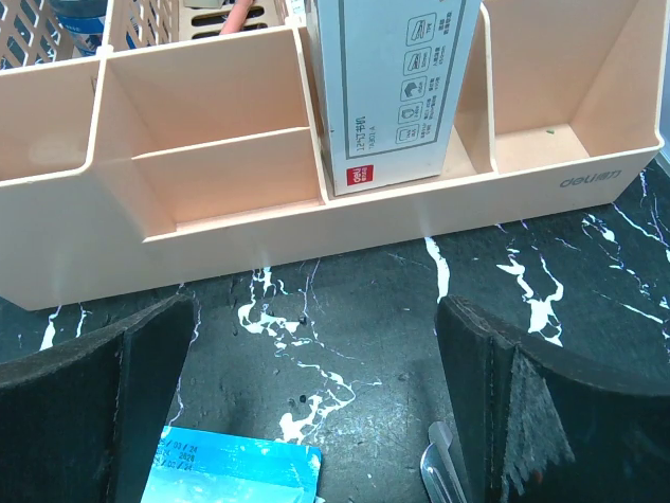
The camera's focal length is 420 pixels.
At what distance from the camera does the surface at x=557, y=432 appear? about 3 inches
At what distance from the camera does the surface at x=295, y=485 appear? about 6 inches
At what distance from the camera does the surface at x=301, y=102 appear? about 8 inches
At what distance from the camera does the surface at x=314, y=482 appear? about 6 inches
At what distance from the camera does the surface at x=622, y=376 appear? about 3 inches
